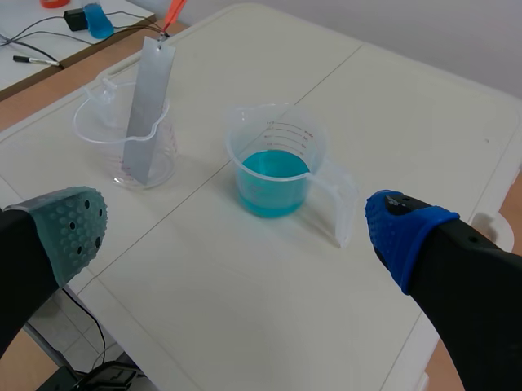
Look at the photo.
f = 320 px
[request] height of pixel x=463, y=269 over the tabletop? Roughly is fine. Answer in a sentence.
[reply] Its height is 223 mm.
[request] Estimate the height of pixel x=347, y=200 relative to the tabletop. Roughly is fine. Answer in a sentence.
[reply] Its height is 58 mm.
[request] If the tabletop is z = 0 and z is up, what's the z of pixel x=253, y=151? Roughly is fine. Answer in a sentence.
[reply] Its height is 33 mm.
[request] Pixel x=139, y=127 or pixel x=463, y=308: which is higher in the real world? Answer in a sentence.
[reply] It's pixel x=463, y=308.
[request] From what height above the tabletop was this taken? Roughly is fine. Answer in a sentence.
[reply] The camera is at 295 mm.
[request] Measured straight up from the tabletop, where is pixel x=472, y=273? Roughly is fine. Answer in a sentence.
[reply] It's 224 mm up.
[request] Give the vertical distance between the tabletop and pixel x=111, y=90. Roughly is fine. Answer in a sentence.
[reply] Its height is 79 mm.
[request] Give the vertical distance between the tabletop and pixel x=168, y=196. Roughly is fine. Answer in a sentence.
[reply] Its height is 0 mm.
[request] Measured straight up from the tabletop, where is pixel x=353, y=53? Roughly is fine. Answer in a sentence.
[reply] It's 0 mm up.
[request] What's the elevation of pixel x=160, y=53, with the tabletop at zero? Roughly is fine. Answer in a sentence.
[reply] Its height is 116 mm.
